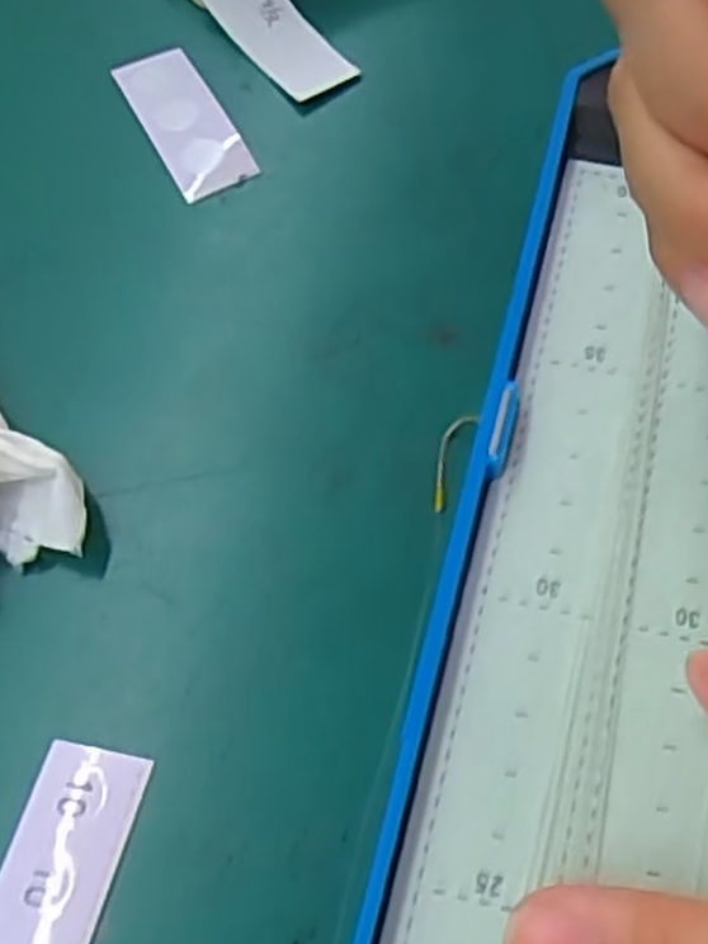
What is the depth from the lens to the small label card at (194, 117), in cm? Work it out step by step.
Opposite edges: (147, 56), (226, 190)
Actual size parallel to the image plane ≈ 3.7 cm
Apparent size = √((226 - 147)² + (190 - 56)²) = 156 px
Focal length ≈ 960 px
Depth = focal length · actual size / apparent size = 960 · 3.7 / 156 = 22.8 cm
